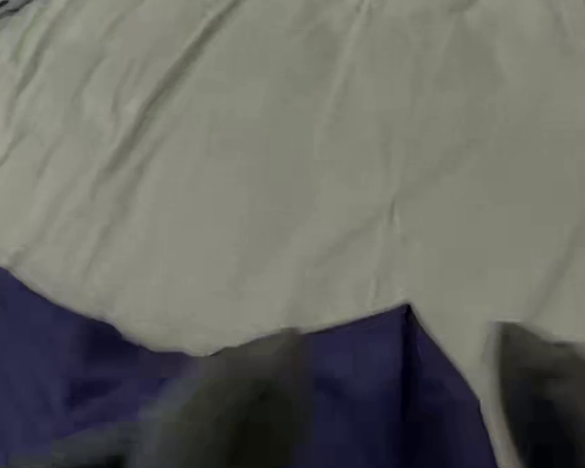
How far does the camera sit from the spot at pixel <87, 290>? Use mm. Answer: Roughly 258 mm
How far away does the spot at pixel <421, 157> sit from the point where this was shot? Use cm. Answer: Roughly 23.4 cm
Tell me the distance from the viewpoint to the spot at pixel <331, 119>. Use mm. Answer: Roughly 263 mm
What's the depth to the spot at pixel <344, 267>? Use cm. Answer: Roughly 22.0 cm
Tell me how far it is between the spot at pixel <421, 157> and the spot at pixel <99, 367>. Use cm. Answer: Roughly 24.7 cm
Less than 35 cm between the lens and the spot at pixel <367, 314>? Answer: Yes
